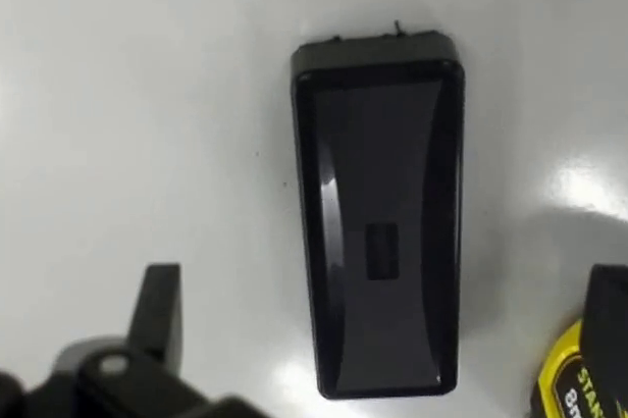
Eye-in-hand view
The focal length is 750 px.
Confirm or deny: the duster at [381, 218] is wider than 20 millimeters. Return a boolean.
True
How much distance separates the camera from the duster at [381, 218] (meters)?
0.229
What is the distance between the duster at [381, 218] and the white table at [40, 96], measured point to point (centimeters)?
11.8
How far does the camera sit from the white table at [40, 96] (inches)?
9.7
